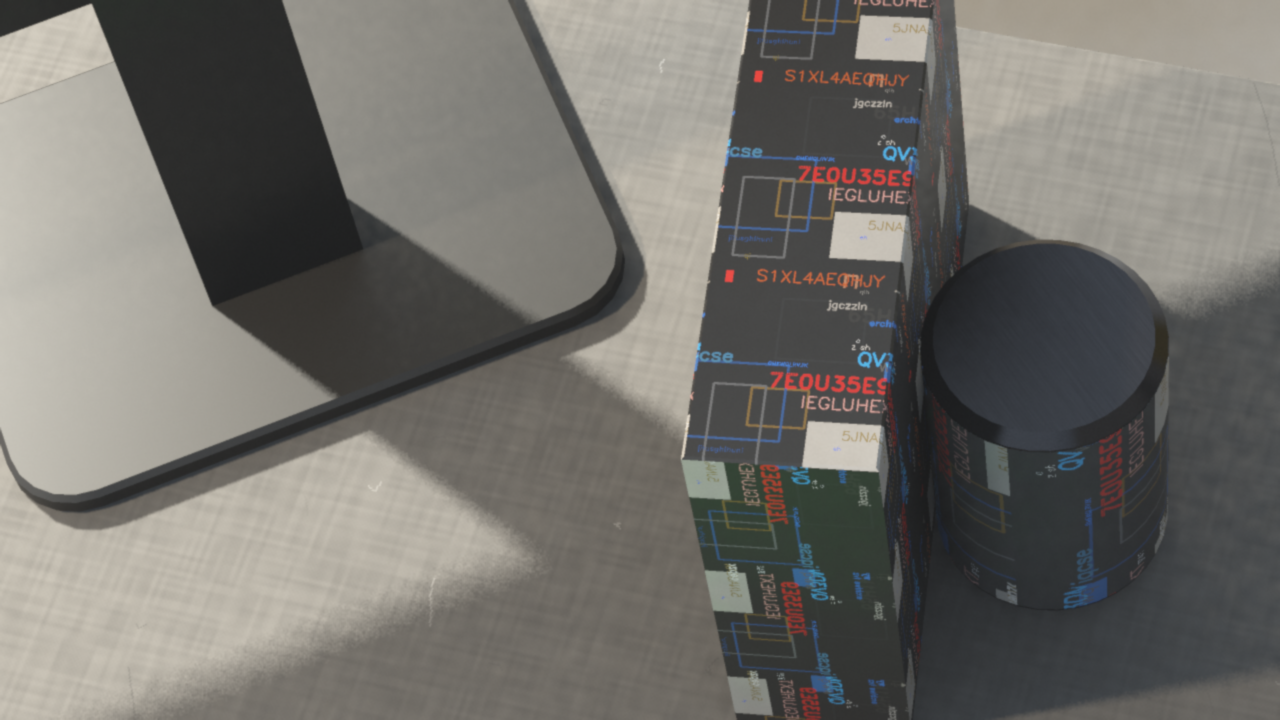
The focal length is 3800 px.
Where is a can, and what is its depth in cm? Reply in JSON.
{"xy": [1048, 422], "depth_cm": 111.7}
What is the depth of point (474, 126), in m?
1.319
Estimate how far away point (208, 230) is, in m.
1.257
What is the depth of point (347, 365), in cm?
127.4
